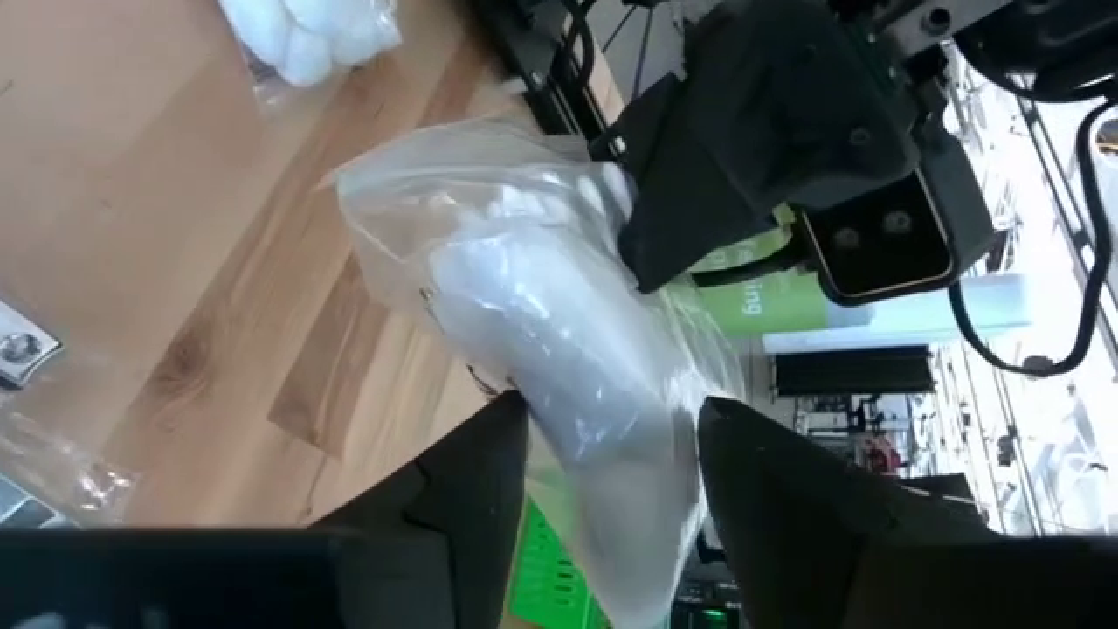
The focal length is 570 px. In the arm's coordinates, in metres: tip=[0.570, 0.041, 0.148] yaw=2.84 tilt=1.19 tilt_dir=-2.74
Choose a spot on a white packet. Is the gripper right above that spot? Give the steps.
White packet: at (559, 376)
Where the gripper would land: (613, 412)
Gap right in the picture ≈ -0.008 m
Gap up in the picture ≈ 0.006 m
Picture right, in the arm's axes = (cos(yaw), sin(yaw)) = (cos(2.84), sin(2.84)) = (-0.955, 0.297)
Picture up, in the arm's axes = (-sin(yaw), cos(yaw)) = (-0.297, -0.955)
Move = gap right × picture right + gap up × picture up = -0.008 × (-0.955, 0.297) + 0.006 × (-0.297, -0.955) = (0.006, -0.008) m
Goal = tip + move = (0.570, 0.041) + (0.006, -0.008) = (0.576, 0.033) m
Length of the move = √(0.006² + (-0.008)²) = 0.010 m
Lined up (within 0.02 m)? 0.010 < 0.02, so yes
